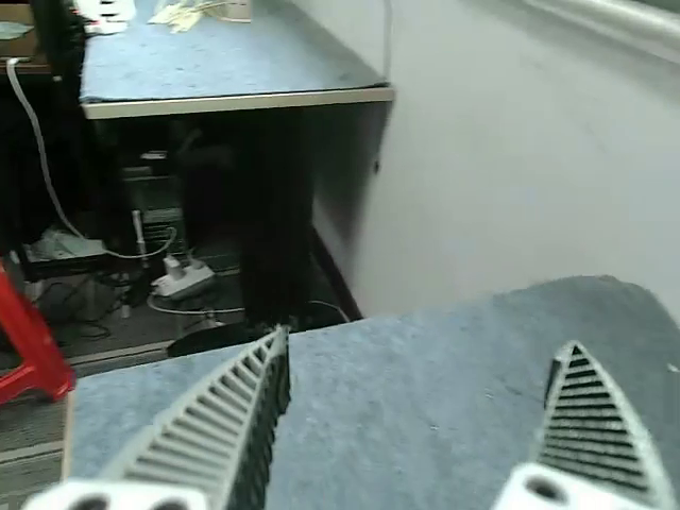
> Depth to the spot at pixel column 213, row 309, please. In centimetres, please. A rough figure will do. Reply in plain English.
The spot at pixel column 213, row 309 has a depth from the camera of 151 cm.
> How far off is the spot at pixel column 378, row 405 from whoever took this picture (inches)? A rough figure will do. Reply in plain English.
From the lens, the spot at pixel column 378, row 405 is about 17 in away.
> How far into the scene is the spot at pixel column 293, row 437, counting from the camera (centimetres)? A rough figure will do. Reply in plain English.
From the lens, the spot at pixel column 293, row 437 is about 40 cm away.
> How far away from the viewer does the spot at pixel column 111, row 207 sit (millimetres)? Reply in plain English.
From where the picture was taken, the spot at pixel column 111, row 207 is about 1551 mm away.
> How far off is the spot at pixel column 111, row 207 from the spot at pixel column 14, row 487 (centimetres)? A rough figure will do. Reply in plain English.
The real-world distance between the spot at pixel column 14, row 487 and the spot at pixel column 111, row 207 is approximately 83 cm.
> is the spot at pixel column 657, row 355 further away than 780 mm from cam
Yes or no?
No
